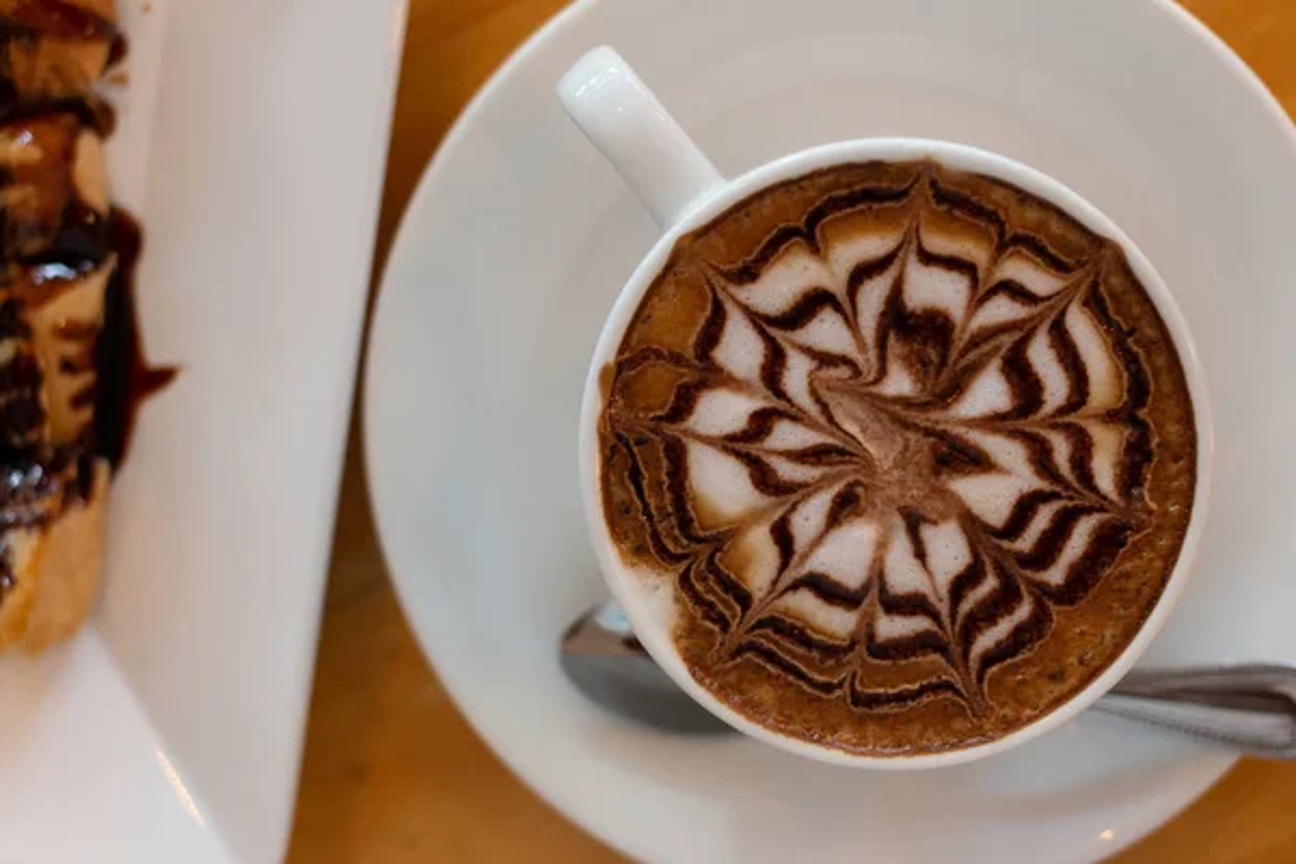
In this photo, of the spot at 264,230 and the cup handle near 638,135, the one closer to the camera is the cup handle near 638,135.
The camera sees the white coffee cup at a depth of 0.262 m.
The spot at 14,519 sits 0.311 m from the camera.
The distance from the cup handle near 638,135 to the white coffee cup near 700,204 is 0.014 m.
Along the camera's viewing axis, the spot at 815,703 is 0.273 m out.
